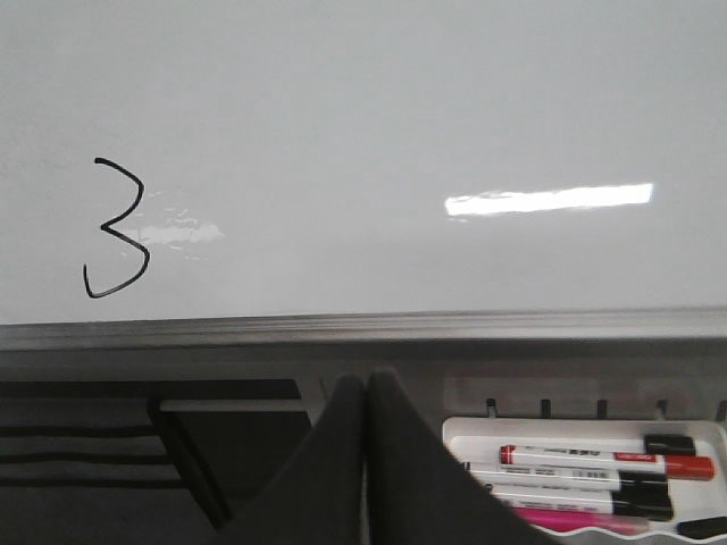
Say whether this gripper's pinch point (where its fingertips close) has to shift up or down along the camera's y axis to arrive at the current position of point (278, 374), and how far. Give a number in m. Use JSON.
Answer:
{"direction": "down", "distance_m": 0.056}

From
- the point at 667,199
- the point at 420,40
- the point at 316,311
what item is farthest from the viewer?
the point at 316,311

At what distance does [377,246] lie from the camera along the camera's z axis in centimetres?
34.7

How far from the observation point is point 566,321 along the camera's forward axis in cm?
32.4

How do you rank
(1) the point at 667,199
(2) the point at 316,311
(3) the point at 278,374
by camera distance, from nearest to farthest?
1. (1) the point at 667,199
2. (2) the point at 316,311
3. (3) the point at 278,374

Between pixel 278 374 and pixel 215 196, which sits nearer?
pixel 215 196

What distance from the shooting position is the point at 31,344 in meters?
0.41

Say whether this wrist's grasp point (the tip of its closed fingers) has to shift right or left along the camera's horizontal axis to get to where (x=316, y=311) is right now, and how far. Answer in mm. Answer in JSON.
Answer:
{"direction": "left", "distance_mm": 34}

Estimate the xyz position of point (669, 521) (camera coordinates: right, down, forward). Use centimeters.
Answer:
(19.9, 17.3, 37.0)

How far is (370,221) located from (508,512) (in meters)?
0.29

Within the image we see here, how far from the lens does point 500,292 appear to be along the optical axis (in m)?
0.33

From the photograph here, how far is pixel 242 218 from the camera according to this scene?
368 millimetres

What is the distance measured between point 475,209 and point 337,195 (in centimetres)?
8.6

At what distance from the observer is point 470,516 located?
2.60 inches

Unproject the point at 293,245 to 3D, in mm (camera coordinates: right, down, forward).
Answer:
(-48, -10, 361)

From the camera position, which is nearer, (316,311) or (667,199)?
(667,199)

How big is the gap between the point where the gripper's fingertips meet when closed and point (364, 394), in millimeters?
18

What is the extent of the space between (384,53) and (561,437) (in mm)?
309

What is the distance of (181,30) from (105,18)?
58mm

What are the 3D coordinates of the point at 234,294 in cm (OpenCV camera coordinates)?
(-9.0, 2.3, 37.3)

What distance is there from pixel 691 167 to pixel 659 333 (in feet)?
0.30

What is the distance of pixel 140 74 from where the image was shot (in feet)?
1.24

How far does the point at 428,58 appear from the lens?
33.1cm

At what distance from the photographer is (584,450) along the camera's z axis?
1.374 feet

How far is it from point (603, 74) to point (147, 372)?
0.38 m

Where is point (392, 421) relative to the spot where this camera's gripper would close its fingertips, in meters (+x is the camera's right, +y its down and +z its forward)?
(0.003, -0.006, -0.026)
